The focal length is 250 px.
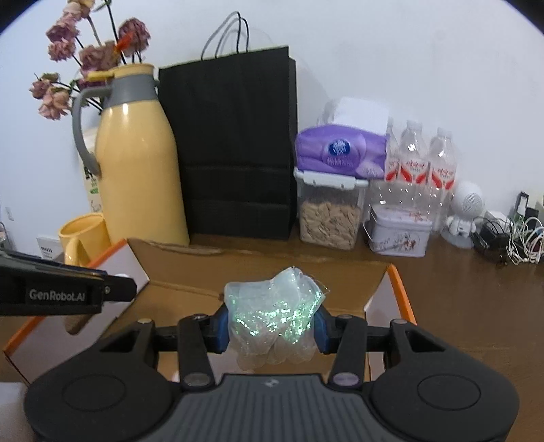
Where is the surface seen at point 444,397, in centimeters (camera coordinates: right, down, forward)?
(4.1, 3.6, 4.1)

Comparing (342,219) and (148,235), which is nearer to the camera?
(148,235)

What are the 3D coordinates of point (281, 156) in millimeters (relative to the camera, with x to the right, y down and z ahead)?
(13, -140, 380)

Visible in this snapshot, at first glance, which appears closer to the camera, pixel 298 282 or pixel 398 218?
pixel 298 282

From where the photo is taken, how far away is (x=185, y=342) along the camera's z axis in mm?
75

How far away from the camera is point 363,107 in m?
0.360

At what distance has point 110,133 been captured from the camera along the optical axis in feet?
0.881

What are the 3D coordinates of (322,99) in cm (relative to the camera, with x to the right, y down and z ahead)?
(9.5, -28.0, 42.1)

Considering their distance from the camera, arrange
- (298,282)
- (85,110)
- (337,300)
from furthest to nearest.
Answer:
(85,110) > (337,300) > (298,282)

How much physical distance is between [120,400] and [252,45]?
558 mm

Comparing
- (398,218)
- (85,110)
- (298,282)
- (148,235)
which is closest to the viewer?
(298,282)

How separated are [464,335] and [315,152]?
1.066 feet

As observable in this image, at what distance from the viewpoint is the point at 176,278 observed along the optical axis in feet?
1.019

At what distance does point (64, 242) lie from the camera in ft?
1.006

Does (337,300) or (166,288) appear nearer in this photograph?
(337,300)

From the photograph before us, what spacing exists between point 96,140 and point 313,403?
1.288 ft

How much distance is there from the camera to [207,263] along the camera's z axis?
288 mm

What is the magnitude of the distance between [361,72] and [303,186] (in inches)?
10.53

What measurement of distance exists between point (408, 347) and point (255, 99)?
15.21 inches

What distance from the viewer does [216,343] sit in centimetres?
9.1

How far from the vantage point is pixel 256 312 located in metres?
0.124

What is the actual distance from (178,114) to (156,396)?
0.461 meters

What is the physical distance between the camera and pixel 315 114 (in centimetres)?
43.8
